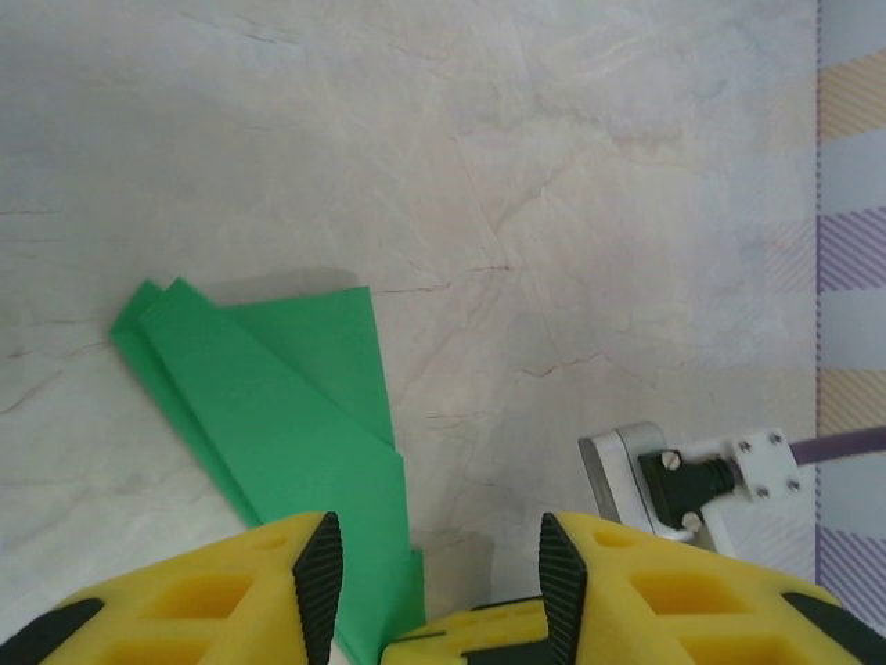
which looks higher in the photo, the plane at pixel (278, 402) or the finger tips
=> the plane at pixel (278, 402)
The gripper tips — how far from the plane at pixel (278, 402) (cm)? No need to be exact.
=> 9
